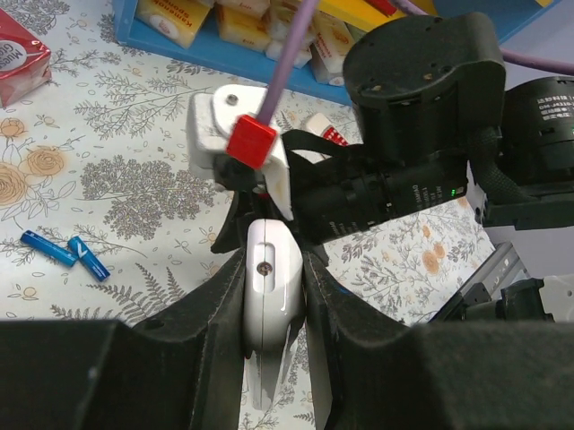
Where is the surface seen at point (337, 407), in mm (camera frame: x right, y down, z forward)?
(11, 36, 67)

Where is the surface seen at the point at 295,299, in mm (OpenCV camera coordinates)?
(5, 27, 115)

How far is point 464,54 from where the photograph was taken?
0.489 ft

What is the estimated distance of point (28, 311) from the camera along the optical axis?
0.857 ft

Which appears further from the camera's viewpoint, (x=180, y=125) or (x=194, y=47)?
(x=194, y=47)

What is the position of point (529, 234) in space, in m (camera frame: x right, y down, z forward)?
(0.514, 0.033, 0.716)

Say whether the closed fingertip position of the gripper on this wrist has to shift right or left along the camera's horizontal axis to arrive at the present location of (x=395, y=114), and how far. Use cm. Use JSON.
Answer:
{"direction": "right", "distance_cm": 5.6}

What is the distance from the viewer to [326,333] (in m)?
0.07

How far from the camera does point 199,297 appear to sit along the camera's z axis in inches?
3.66

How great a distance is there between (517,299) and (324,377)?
0.49 metres

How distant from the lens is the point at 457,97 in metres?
0.16

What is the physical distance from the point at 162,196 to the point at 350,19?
311 mm

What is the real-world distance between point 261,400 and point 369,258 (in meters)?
0.37

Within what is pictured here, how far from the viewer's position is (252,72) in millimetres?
485

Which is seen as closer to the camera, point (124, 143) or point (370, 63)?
point (370, 63)

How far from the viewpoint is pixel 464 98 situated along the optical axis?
6.43 inches

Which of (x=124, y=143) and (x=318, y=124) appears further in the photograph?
(x=318, y=124)

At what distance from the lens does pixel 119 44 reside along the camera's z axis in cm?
39.6

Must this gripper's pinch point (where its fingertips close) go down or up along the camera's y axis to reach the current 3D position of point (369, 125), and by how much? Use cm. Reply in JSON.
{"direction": "up", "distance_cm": 6.6}

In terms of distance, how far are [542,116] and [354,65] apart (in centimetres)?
11.3

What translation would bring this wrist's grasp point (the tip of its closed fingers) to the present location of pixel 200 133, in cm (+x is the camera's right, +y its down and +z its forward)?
(-3.6, -5.8, 1.5)

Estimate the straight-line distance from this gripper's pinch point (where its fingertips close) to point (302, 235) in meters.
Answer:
0.08

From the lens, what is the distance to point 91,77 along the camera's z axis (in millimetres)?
362

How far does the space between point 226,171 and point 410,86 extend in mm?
91

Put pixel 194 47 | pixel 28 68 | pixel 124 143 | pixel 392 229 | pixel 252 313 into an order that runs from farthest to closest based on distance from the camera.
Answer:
pixel 392 229 → pixel 194 47 → pixel 124 143 → pixel 28 68 → pixel 252 313

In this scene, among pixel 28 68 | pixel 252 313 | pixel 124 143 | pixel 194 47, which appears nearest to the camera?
pixel 252 313
